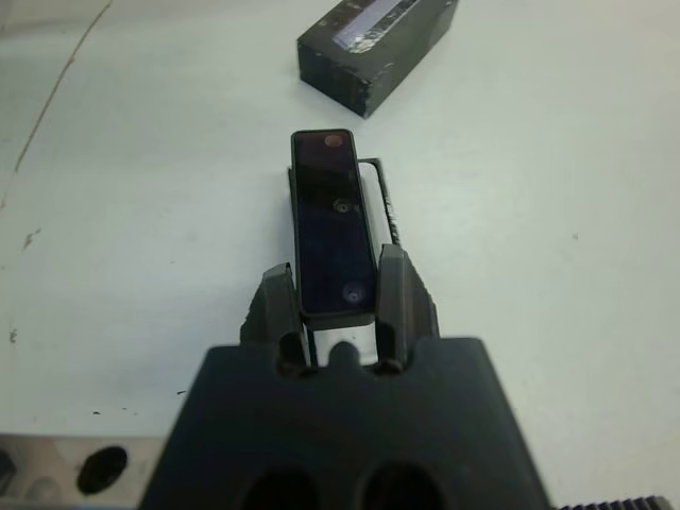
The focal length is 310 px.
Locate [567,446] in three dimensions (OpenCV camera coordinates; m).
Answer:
(0.101, 0.081, 0.146)

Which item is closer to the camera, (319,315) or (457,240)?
(319,315)

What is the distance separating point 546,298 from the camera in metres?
0.168

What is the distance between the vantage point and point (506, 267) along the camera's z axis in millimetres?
172

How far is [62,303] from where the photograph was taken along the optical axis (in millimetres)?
146

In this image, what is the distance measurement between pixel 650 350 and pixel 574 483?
8.3 centimetres

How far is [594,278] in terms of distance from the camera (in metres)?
0.174

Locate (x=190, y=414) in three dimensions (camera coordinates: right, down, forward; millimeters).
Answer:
(-26, 23, 51)

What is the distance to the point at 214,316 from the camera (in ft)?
0.495

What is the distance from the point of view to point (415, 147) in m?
0.192

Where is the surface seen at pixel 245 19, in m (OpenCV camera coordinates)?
(-0.072, -0.173, 0.213)

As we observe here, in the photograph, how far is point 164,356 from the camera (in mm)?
143

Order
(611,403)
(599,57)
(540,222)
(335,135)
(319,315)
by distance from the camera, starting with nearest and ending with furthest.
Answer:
1. (319,315)
2. (335,135)
3. (611,403)
4. (540,222)
5. (599,57)

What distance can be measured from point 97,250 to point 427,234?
0.557 feet

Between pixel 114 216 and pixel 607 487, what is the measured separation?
274 millimetres

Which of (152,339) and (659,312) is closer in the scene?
(152,339)

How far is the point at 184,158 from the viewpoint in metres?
0.176

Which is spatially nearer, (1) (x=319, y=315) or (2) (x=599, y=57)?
(1) (x=319, y=315)

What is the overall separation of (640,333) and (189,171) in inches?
10.21

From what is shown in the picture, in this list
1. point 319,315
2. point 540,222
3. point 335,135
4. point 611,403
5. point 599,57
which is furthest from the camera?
point 599,57

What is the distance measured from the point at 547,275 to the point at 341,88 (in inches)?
6.26

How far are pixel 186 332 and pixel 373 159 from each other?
0.406 ft

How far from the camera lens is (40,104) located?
179 mm
